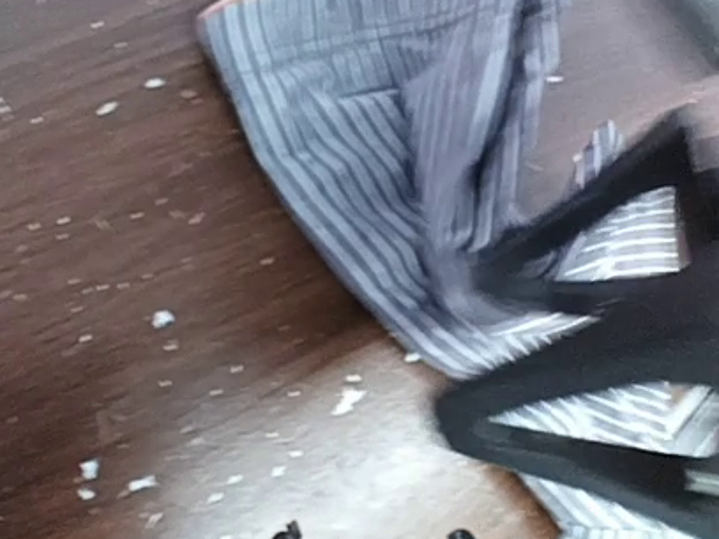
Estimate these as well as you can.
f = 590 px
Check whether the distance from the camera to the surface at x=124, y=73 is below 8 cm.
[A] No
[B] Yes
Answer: [A]
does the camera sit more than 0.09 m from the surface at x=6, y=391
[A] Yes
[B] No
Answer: [A]
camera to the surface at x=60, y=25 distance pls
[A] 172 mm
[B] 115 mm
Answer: [A]
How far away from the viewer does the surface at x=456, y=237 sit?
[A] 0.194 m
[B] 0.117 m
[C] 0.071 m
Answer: [A]
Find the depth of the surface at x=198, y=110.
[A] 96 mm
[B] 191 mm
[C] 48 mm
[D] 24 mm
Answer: [B]
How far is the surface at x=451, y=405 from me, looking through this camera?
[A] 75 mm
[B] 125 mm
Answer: [B]
